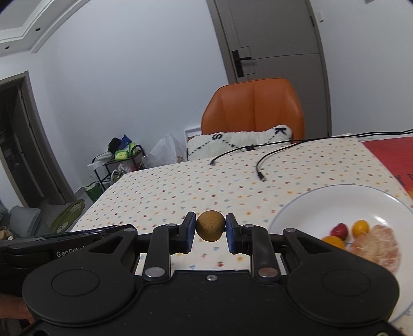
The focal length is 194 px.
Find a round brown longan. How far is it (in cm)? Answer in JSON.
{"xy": [210, 225], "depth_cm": 12.2}
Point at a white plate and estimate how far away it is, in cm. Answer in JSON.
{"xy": [323, 204], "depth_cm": 23.1}
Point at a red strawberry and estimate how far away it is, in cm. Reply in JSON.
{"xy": [340, 230], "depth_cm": 18.2}
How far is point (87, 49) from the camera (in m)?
1.452
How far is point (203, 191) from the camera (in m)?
0.393
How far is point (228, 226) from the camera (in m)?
0.115
